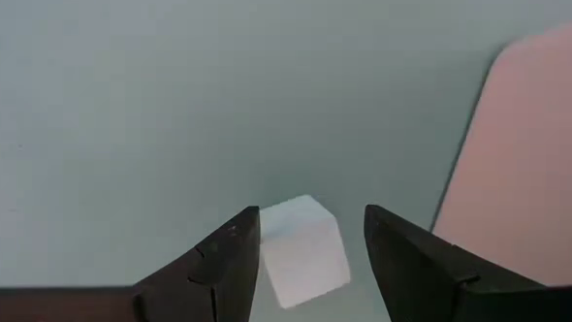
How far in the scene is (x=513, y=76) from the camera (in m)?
0.163

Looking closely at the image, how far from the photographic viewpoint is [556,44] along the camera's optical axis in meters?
0.162

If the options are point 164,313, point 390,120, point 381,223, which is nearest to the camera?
point 164,313

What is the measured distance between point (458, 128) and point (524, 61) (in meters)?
0.049

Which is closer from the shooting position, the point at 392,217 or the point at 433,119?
the point at 392,217

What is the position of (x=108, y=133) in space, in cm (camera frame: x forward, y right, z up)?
(12.3, -7.1, 1.1)

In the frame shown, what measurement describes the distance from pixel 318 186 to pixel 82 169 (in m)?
0.100

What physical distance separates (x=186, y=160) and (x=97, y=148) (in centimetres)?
3.4

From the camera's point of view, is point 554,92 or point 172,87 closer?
point 172,87

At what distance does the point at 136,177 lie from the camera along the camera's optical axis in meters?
0.129

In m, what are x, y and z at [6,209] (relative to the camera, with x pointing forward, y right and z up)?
(0.119, -0.108, -0.019)

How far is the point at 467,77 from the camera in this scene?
6.27 inches

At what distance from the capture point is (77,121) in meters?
0.120

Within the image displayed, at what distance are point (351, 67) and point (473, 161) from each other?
0.085m

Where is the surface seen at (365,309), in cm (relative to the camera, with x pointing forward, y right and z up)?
(16.9, 4.3, -8.1)

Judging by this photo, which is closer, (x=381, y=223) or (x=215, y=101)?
(x=381, y=223)

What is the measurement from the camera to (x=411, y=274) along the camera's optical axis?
74mm

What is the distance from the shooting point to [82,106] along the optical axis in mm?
120

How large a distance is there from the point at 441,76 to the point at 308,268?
4.53 inches

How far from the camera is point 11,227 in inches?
4.74

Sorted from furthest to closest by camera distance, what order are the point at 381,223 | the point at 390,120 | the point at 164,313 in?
the point at 390,120, the point at 381,223, the point at 164,313

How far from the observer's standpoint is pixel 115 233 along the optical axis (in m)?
0.130
